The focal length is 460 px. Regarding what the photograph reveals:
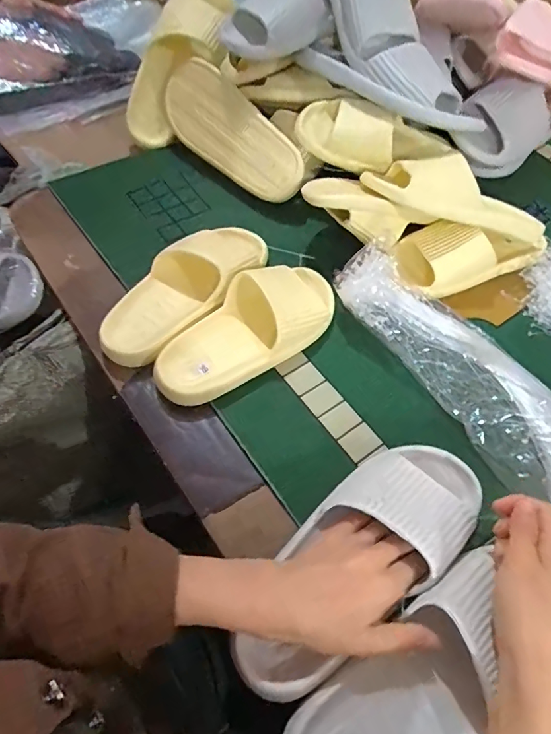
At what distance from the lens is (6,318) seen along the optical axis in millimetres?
570

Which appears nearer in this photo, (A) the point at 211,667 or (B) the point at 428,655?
(B) the point at 428,655

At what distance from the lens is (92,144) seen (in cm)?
77.0

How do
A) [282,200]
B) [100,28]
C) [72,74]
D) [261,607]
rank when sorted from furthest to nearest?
[100,28] > [72,74] > [282,200] > [261,607]

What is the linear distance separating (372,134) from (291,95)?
215 millimetres

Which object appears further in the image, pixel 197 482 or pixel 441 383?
pixel 441 383

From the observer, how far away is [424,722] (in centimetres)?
33.3

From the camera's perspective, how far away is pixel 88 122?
31.77 inches

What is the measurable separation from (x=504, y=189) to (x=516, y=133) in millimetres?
101

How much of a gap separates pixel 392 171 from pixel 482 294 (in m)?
0.209

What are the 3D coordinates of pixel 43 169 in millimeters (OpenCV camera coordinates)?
(-351, -299, 689)

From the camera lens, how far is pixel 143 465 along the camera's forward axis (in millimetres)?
666

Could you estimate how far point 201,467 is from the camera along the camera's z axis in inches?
17.68

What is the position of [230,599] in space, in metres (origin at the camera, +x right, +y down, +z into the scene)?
(-0.031, 0.164, 0.322)

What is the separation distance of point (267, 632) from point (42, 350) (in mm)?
387

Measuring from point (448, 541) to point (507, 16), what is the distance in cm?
68.9

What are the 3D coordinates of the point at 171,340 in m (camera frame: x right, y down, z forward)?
(-0.114, -0.028, 0.498)

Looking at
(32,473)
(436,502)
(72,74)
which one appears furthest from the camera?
(72,74)

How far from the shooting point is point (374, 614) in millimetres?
337

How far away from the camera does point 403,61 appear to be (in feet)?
1.987

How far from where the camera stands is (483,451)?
480 mm

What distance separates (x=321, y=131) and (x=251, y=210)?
147mm
